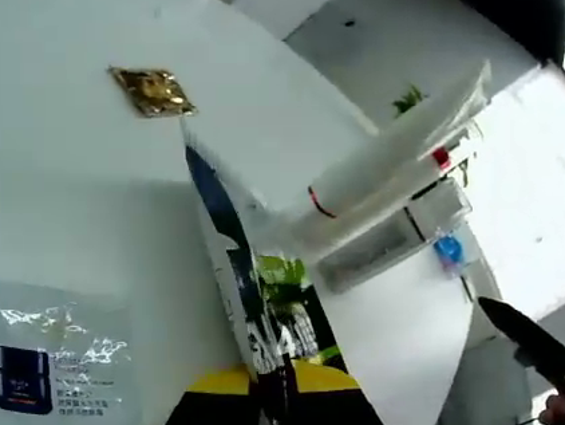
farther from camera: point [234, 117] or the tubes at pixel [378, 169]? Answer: Point [234, 117] is further away.
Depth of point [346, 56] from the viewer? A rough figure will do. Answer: I'd estimate 2657 millimetres.
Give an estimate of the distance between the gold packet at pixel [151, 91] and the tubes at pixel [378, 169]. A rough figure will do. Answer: Looks like 171 millimetres.
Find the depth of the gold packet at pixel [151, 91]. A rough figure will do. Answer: Close to 186 millimetres.
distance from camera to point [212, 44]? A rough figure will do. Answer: Looks like 362 millimetres.
